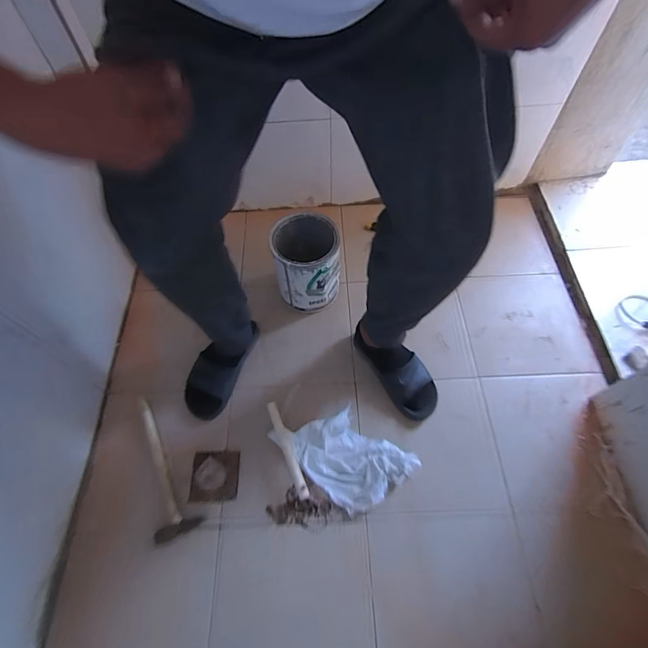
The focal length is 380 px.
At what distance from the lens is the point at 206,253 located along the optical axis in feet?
1.934

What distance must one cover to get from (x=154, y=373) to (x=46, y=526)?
0.361 m

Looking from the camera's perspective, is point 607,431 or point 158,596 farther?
point 607,431

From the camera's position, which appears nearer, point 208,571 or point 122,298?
point 208,571

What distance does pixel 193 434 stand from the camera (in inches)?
35.29

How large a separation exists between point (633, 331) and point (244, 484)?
105.0 centimetres

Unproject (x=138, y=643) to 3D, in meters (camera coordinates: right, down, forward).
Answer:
(-0.346, 0.596, 0.716)

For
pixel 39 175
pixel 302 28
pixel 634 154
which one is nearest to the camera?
pixel 302 28

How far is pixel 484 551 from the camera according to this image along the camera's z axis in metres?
0.782

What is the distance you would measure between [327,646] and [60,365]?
0.762 metres

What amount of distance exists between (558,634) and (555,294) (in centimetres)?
77.0

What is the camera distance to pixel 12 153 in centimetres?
64.3

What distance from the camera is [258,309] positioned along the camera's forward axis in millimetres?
1031

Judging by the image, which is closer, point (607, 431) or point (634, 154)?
point (607, 431)

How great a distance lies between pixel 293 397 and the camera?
94.0 centimetres

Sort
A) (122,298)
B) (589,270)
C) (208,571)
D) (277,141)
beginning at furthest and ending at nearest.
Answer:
(589,270) > (122,298) > (277,141) > (208,571)

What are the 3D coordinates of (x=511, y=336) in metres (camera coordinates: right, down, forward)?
(0.489, 0.034, 1.001)

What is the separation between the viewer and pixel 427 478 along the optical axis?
0.858 m

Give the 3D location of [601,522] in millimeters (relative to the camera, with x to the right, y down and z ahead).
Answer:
(569, 406, 786)

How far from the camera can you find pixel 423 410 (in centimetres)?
87.6

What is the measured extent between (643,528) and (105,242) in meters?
1.296

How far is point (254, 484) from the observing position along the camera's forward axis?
2.818ft

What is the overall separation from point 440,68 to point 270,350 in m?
0.732
